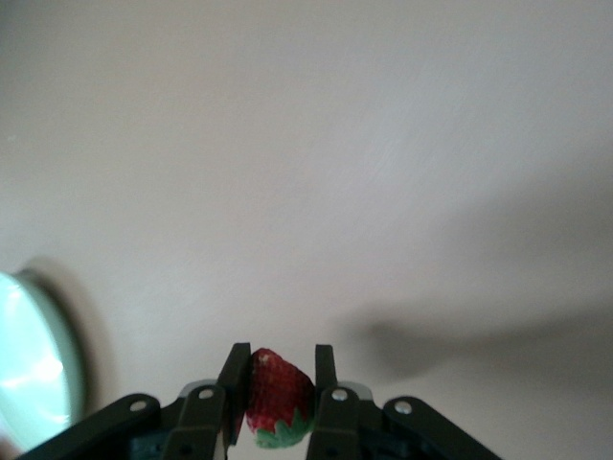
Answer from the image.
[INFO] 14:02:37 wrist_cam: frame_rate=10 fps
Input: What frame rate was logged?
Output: 10 fps
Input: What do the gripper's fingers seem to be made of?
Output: Black plastic or metal
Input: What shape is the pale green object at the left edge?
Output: The visible part has a rounded, curved edge.
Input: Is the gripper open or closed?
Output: The gripper is partly closed, with an object held between its fingers.
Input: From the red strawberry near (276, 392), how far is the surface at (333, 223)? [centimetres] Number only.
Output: 9.5
